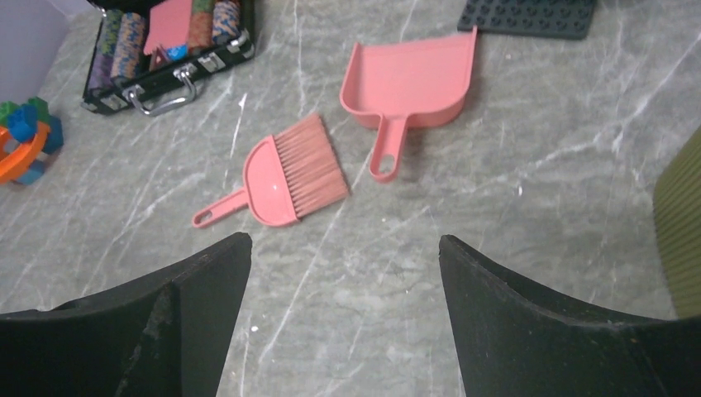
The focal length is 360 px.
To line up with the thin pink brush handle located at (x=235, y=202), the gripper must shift left.
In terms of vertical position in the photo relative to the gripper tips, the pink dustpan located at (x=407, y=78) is further up.
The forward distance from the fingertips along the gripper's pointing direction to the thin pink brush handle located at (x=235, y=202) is 188 millimeters.
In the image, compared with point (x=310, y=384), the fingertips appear higher.
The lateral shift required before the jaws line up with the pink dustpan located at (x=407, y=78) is 63 millimeters right.
